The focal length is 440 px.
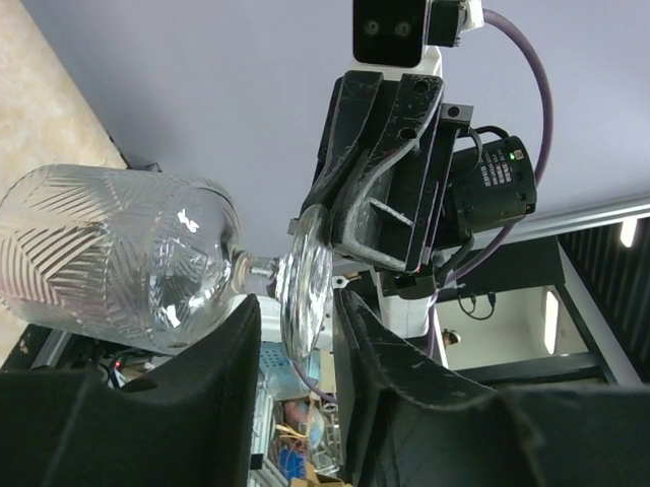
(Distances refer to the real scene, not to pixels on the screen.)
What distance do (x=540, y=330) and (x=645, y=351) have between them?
0.956 metres

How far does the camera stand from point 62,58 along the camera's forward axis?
0.604 m

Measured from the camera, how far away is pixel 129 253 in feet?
0.435

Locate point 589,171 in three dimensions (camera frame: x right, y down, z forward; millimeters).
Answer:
(430, -117, 732)

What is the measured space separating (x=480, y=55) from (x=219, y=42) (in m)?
0.358

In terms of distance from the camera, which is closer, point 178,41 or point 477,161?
point 477,161

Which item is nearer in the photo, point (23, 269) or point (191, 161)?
point (23, 269)

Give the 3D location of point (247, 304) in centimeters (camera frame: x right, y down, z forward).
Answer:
(-2.3, 1.8, 12.8)

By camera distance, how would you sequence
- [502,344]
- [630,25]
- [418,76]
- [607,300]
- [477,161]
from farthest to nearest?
[502,344], [607,300], [630,25], [477,161], [418,76]

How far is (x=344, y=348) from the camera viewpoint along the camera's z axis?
0.108 m

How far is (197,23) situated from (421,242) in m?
0.511

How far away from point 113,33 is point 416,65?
0.515 m

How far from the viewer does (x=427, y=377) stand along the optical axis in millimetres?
77

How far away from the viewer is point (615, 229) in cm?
347.2

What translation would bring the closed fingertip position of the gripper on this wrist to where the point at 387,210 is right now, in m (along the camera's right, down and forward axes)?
(0.037, -0.035, 0.057)

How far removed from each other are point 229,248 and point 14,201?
76 millimetres

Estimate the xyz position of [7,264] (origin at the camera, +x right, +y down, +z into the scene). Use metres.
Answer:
(-0.104, 0.007, 0.136)

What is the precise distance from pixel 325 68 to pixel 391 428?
62.5 cm

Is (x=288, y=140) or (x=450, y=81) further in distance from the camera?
(x=288, y=140)

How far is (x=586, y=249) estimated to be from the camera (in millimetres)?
3976

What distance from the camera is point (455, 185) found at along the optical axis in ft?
1.011

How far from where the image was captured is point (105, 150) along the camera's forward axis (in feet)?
1.969

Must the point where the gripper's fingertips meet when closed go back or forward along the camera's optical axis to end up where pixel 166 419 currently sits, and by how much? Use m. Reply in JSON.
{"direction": "back", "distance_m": 0.105}

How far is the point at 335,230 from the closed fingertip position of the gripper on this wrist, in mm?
29

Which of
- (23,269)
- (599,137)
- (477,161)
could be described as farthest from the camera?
(599,137)

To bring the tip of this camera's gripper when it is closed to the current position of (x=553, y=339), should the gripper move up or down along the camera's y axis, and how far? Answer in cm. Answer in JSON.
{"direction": "down", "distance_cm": 86.7}

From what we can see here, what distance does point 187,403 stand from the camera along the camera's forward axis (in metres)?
0.052
